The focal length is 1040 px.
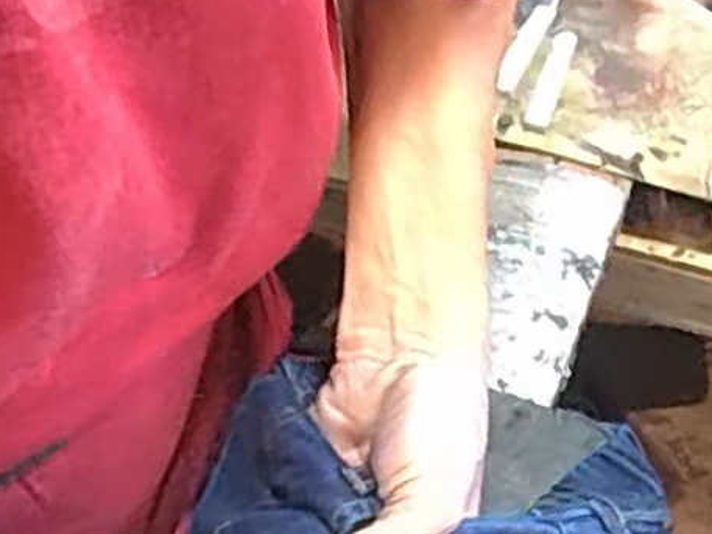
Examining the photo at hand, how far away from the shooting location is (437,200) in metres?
0.448

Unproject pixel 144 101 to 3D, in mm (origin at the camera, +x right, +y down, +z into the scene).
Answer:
(-57, -48, 322)

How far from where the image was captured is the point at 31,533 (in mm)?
407

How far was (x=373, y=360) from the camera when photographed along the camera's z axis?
0.439 metres

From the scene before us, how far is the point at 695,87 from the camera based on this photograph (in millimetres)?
649

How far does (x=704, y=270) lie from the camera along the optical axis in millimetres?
637

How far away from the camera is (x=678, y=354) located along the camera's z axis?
1.523 m

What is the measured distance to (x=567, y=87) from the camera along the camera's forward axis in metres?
0.652

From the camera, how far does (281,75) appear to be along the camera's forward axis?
14.14 inches

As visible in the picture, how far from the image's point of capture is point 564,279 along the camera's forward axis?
57.6cm
